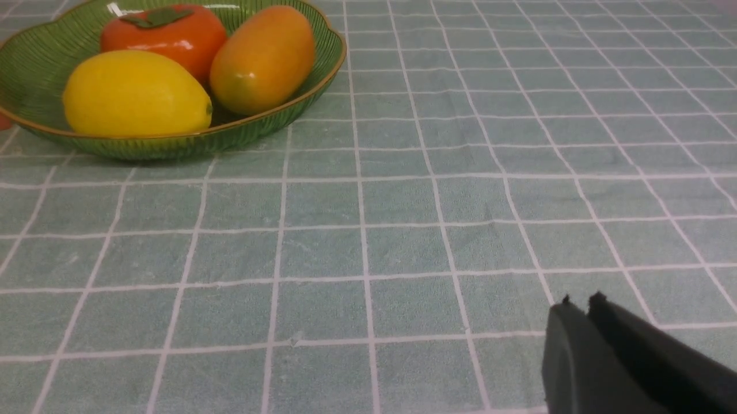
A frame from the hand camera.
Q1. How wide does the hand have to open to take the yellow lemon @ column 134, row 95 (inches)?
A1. 2.2 in or so.

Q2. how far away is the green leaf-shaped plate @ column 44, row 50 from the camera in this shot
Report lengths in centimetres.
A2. The depth is 39.9 cm.

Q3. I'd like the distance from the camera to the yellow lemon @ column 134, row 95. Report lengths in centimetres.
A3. Estimated at 32.0 cm.

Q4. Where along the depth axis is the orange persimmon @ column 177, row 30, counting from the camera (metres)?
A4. Roughly 0.376 m from the viewpoint.

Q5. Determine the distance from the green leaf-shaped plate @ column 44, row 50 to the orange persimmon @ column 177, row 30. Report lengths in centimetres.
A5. That's roughly 11.3 cm.

